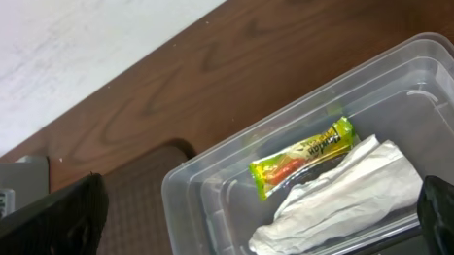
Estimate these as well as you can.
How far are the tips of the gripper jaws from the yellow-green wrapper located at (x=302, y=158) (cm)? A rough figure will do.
27 centimeters
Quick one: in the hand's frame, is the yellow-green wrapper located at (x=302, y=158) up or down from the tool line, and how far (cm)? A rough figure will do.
down: 15 centimeters
